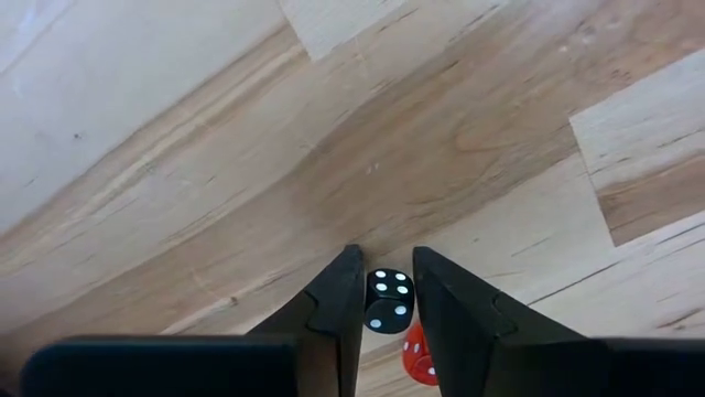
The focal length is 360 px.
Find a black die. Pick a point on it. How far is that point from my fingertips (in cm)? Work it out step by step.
Where the fingertips would meet: pixel (388, 264), depth: about 11.0 cm
Black die: pixel (390, 285), depth: about 9.1 cm
Ahead = object depth - fingertip depth = 9.1 - 11.0 = -1.9 cm
Right of the fingertips: about -0.1 cm
Down from the fingertips: about 0.2 cm
Distance = sqrt(ahead^2 + right^2 + down^2) = sqrt((-1.9)^2 + (-0.1)^2 + 0.2^2) = 1.9 cm
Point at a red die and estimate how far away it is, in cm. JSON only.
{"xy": [420, 368], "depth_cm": 10.2}
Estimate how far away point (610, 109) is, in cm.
7.5
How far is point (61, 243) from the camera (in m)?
0.10
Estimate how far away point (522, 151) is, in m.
0.08
